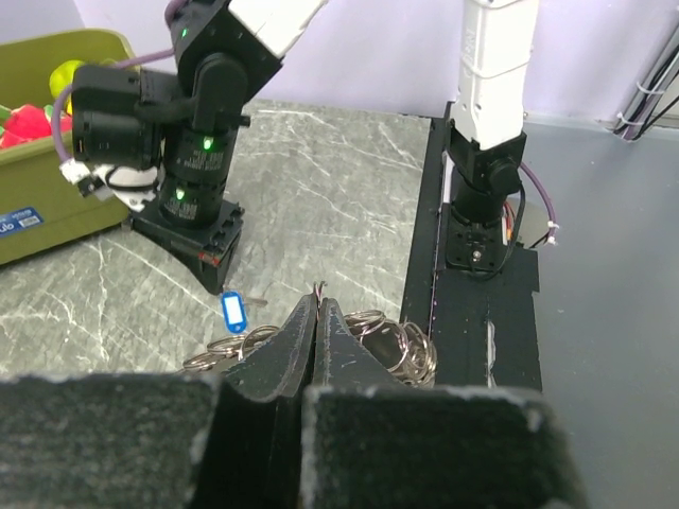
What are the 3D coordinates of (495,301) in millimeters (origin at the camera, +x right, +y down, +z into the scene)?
(185, 52, 484)

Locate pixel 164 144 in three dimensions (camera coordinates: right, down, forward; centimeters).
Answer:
(-14.4, -9.3, 34.3)

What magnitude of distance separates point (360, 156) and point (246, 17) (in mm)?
409

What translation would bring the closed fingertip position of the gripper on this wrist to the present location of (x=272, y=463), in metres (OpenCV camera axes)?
(-0.003, 0.011, -0.091)

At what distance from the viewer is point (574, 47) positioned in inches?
25.42

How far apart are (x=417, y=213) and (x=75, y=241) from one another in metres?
0.47

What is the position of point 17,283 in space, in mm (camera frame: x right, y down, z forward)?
(-400, 33, 512)

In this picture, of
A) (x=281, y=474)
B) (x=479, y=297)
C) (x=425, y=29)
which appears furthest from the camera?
(x=425, y=29)

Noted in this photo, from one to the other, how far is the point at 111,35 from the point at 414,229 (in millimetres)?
501

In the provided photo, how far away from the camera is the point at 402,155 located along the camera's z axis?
66.7 cm

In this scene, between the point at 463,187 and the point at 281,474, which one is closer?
the point at 281,474

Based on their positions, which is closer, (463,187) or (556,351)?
(556,351)

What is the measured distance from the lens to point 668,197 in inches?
23.41

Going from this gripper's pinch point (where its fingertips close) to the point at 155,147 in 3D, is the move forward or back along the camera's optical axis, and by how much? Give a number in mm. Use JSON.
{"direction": "forward", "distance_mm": 175}

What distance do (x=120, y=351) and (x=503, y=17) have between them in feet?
1.64

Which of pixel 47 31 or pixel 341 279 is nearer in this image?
pixel 341 279

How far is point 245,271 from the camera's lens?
0.52m

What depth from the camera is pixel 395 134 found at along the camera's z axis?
706 mm

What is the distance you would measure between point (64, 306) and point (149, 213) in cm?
20.9

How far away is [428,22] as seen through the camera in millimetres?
663

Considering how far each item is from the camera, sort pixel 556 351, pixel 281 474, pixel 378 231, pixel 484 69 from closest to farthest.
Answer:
pixel 281 474, pixel 484 69, pixel 556 351, pixel 378 231

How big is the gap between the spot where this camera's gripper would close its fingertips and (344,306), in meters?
0.34

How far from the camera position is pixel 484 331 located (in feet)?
1.51

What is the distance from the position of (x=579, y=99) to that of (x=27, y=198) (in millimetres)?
826

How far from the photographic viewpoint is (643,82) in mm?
643

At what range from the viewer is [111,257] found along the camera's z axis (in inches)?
21.19

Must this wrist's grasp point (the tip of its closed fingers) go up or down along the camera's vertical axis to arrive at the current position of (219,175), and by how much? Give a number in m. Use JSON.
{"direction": "up", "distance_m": 0.088}
